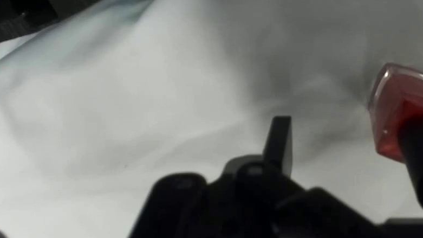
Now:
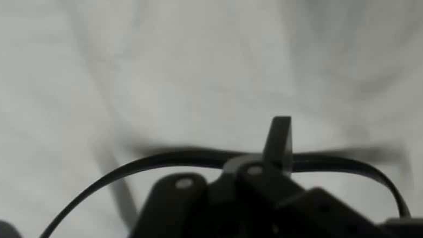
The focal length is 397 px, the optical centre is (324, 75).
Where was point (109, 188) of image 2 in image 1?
out of view
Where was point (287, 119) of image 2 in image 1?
on the gripper
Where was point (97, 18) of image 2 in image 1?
[367, 178]
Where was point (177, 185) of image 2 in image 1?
on the gripper
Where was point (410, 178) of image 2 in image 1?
out of view
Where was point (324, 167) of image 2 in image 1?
out of view
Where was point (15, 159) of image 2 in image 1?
out of view
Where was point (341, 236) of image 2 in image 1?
on the gripper
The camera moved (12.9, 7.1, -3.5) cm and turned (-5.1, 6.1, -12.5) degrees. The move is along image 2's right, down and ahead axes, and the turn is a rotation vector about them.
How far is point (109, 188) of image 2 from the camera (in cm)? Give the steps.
Same point in image 1: out of view, so can't triangulate
Depth by eye ≈ 28.9 cm
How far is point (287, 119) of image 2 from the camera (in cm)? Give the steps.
Same point in image 1: it moves with the camera, so can't triangulate
Depth by eye ≈ 14.8 cm
